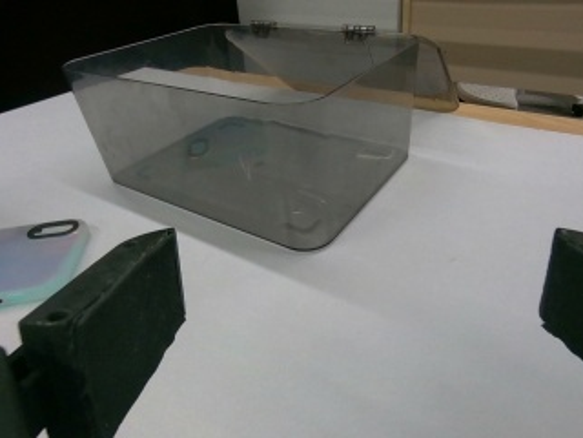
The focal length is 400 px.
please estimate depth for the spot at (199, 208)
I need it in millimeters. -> 296
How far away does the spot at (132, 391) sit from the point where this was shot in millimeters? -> 74
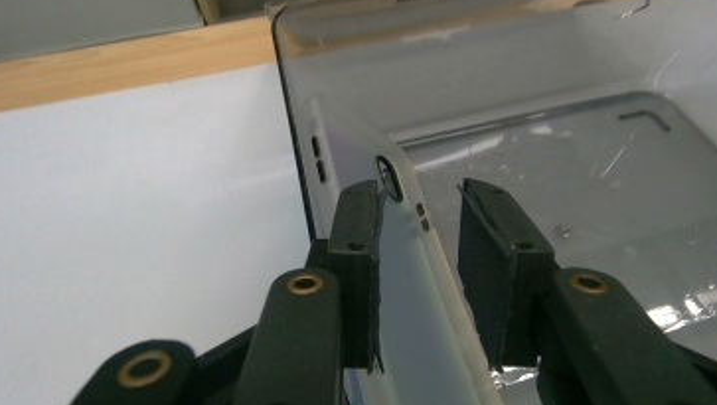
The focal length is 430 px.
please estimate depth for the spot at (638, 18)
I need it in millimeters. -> 304
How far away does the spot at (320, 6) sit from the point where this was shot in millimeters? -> 174
